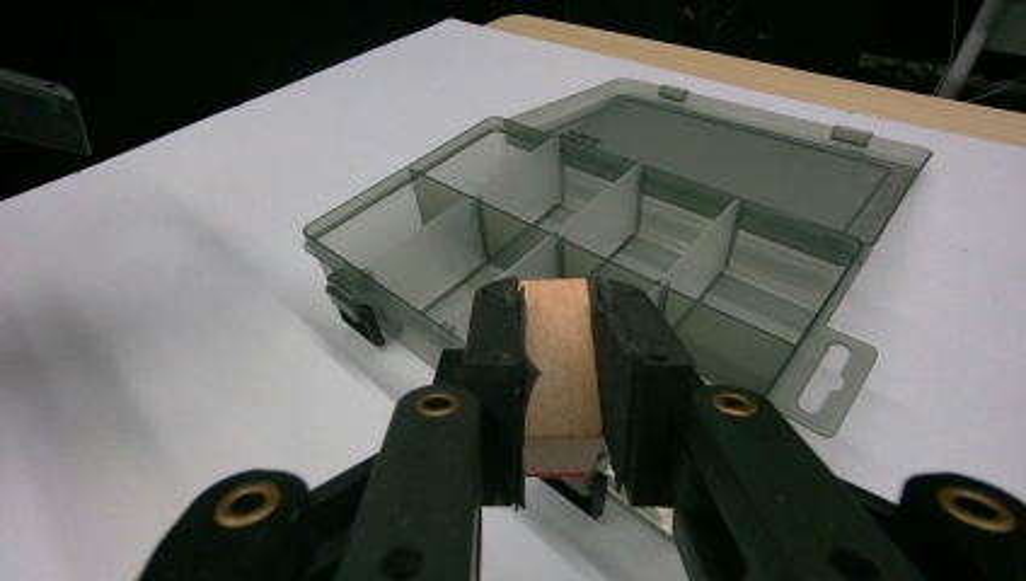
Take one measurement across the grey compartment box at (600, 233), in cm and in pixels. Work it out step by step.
True span ≈ 21.1 cm
Edge pixels: (367, 191), (852, 280)
Span in the image = √((852 - 367)² + (280 - 191)²) = 493 px
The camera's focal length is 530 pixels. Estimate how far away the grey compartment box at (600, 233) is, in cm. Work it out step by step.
Distance from the camera = focal length · true span / span in the image = 530 · 21.1 / 493 = 22.7 cm
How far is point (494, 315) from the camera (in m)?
0.084
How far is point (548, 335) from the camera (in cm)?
9.2
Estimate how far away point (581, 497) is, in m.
0.167
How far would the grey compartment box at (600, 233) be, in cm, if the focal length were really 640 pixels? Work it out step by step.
Distance from the camera = focal length · true span / span in the image = 640 · 21.1 / 493 = 27.4 cm
